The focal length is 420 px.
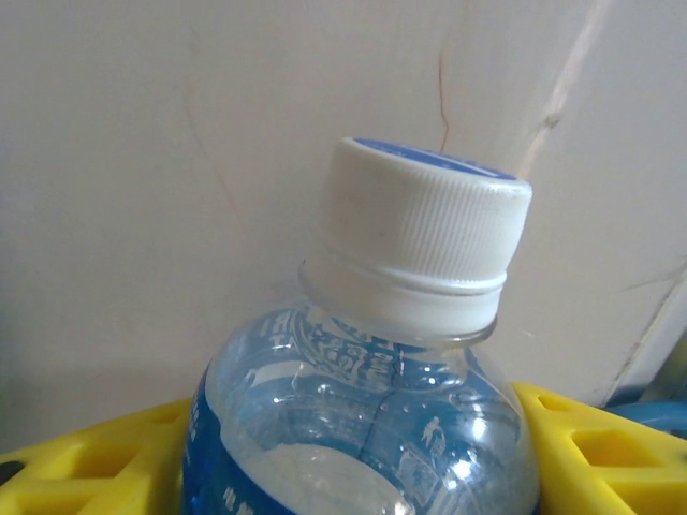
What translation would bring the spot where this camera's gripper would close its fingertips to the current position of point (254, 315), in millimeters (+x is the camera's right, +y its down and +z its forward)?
(-28, -17, 33)

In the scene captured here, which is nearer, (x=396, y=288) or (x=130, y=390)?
(x=396, y=288)

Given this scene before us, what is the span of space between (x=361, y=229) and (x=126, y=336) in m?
0.098

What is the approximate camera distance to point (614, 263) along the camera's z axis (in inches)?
4.56

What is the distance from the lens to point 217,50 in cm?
10.4

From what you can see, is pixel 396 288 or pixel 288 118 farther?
pixel 288 118

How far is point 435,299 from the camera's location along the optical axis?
7.0 centimetres

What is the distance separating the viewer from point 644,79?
101 mm

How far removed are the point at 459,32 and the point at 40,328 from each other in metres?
0.149

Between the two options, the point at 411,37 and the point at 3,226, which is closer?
the point at 411,37

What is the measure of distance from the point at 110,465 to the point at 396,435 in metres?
0.049

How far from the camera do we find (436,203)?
6.5 cm

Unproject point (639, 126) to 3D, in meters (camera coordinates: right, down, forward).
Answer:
(0.074, -0.033, 0.104)

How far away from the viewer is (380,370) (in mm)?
71

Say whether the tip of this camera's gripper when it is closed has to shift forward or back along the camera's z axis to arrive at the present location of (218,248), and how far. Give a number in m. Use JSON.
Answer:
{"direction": "forward", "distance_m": 0.027}

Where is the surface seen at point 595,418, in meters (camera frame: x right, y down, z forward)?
(0.045, 0.029, 0.074)

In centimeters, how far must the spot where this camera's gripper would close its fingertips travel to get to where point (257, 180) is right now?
6.4

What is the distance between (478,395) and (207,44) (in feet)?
0.329

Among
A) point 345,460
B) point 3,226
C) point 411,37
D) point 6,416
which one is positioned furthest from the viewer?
point 6,416

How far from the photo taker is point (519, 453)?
69mm

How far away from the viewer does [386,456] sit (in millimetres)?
61

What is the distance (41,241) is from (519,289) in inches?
5.48

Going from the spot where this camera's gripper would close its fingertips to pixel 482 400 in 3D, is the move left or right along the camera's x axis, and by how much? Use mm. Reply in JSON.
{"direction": "right", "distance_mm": 22}

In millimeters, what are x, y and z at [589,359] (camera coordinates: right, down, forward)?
(74, 31, 126)

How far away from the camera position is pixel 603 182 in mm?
109

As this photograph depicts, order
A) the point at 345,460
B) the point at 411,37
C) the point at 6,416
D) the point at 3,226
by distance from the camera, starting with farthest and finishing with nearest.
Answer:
the point at 6,416 → the point at 3,226 → the point at 411,37 → the point at 345,460

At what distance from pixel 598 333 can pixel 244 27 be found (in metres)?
0.128
